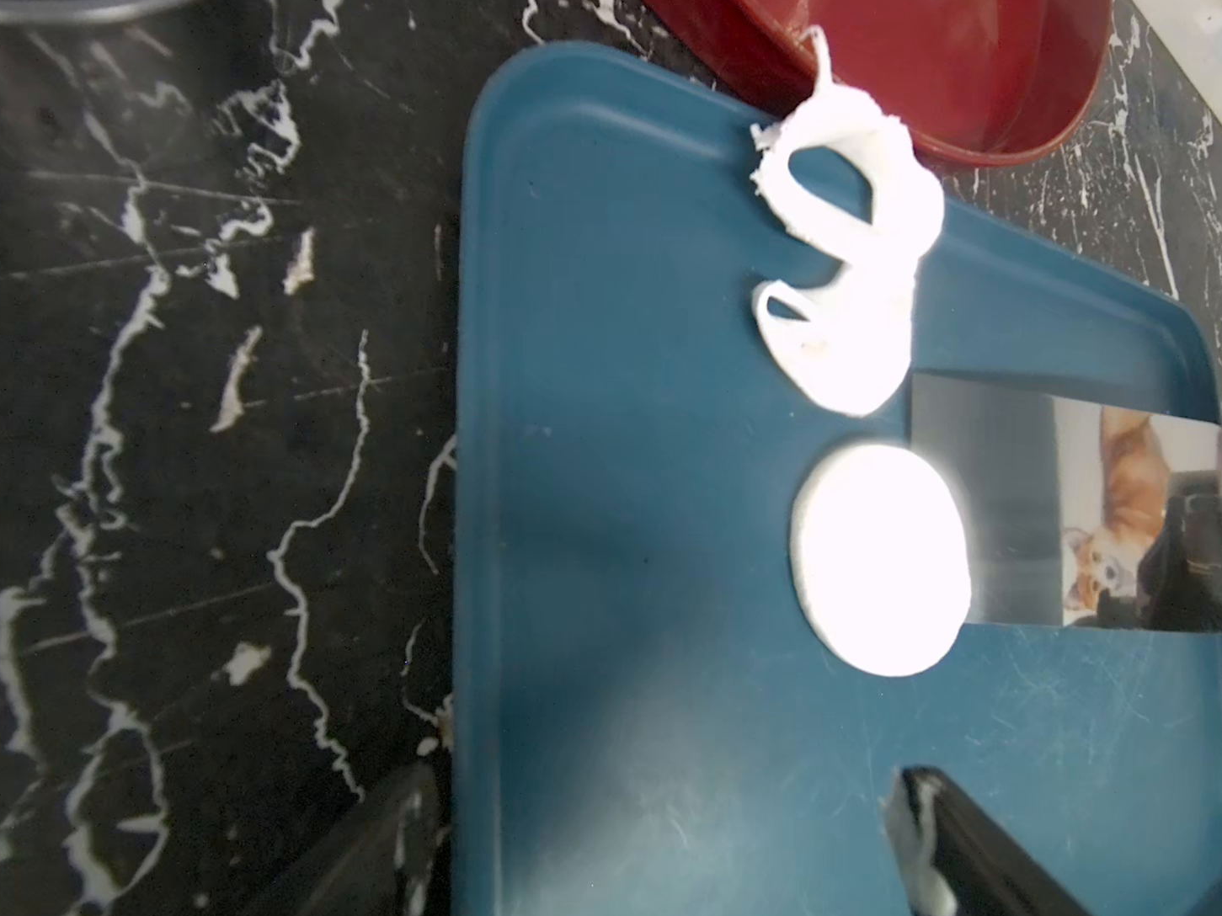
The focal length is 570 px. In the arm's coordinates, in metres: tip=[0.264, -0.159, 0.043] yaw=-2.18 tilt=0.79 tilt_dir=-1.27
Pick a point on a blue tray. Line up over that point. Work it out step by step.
Blue tray: at (680, 754)
Spot straight below the gripper: (594, 743)
Error right in the picture ≈ 0.021 m
Error up in the picture ≈ -0.006 m
Picture right, in the arm's axes = (cos(yaw), sin(yaw)) = (cos(-2.18), sin(-2.18)) = (-0.572, -0.820)
Picture up, in the arm's axes = (-sin(yaw), cos(yaw)) = (0.820, -0.572)
Move = error right × picture right + error up × picture up = 0.021 × (-0.572, -0.820) + (-0.006) × (0.820, -0.572) = (-0.017, -0.014) m
New position = tip + move = (0.264, -0.159) + (-0.017, -0.014) = (0.247, -0.173) m
Length of the move = √((-0.017)² + (-0.014)²) = 0.022 m
Lined up before the move (within 0.02 m)? 0.022 ≥ 0.02, so no
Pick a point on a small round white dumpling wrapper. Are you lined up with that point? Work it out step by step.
Small round white dumpling wrapper: at (876, 526)
Spot straight below the gripper: (594, 743)
Error right in the picture ≈ 0.085 m
Error up in the picture ≈ 0.045 m
Picture right, in the arm's axes = (cos(yaw), sin(yaw)) = (cos(-2.18), sin(-2.18)) = (-0.572, -0.820)
Picture up, in the arm's axes = (-sin(yaw), cos(yaw)) = (0.820, -0.572)
Move = error right × picture right + error up × picture up = 0.085 × (-0.572, -0.820) + 0.045 × (0.820, -0.572) = (-0.012, -0.095) m
New position = tip + move = (0.264, -0.159) + (-0.012, -0.095) = (0.252, -0.254) m
Length of the move = √((-0.012)² + (-0.095)²) = 0.096 m
Lined up (within 0.02 m)? 0.096 ≥ 0.02, so no
